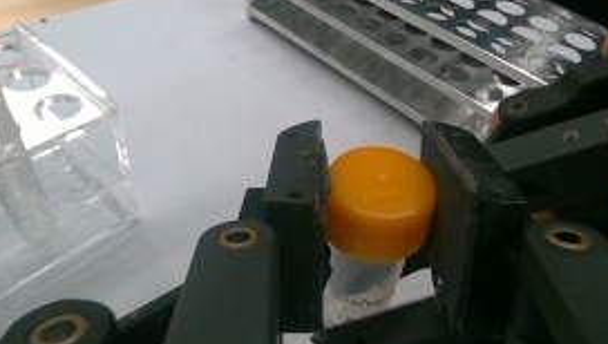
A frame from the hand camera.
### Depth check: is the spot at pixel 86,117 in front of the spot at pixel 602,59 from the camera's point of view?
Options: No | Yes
No

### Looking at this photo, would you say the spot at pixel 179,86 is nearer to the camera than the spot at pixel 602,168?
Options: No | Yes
No

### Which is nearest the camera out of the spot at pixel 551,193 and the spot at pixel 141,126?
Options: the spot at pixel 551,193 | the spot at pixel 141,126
the spot at pixel 551,193

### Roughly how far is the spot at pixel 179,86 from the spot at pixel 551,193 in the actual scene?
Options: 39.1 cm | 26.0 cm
26.0 cm

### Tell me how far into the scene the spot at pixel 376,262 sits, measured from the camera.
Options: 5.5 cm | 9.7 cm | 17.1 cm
9.7 cm

